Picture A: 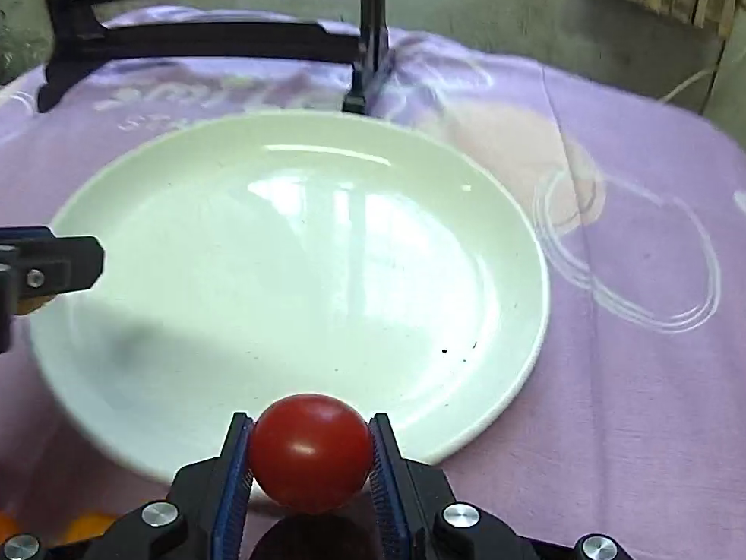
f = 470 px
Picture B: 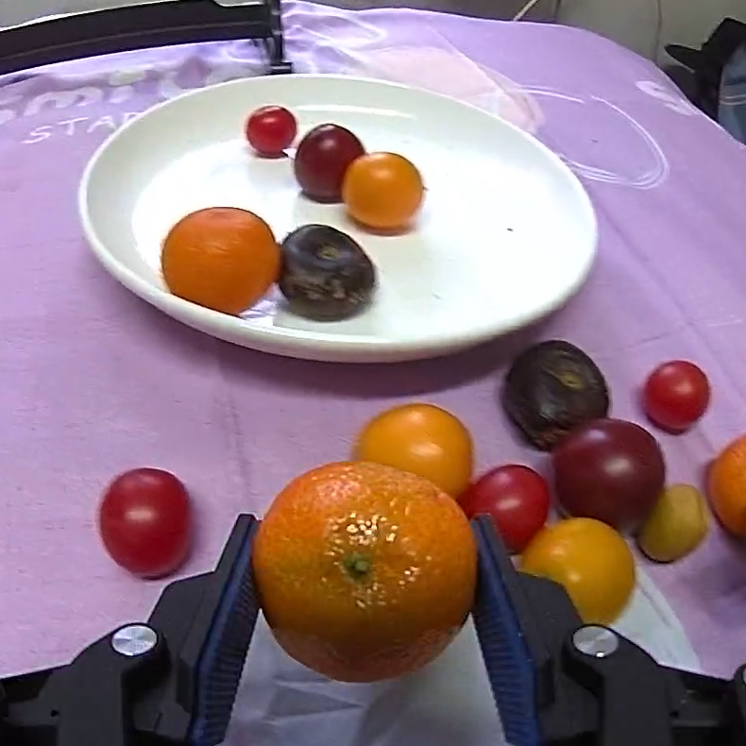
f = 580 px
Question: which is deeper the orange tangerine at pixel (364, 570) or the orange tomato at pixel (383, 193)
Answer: the orange tomato

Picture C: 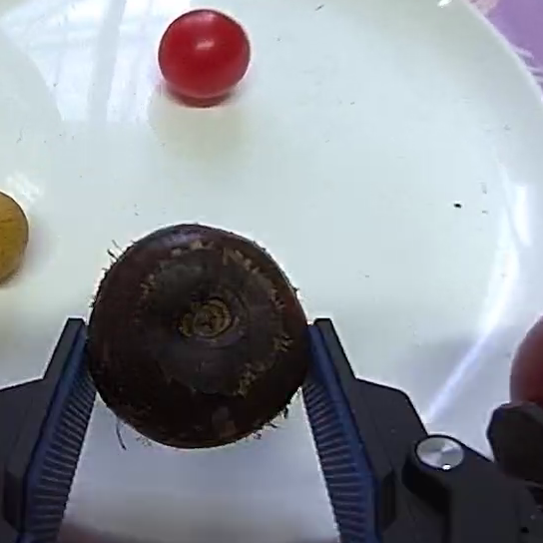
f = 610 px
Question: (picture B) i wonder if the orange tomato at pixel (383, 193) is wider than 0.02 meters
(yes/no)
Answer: yes

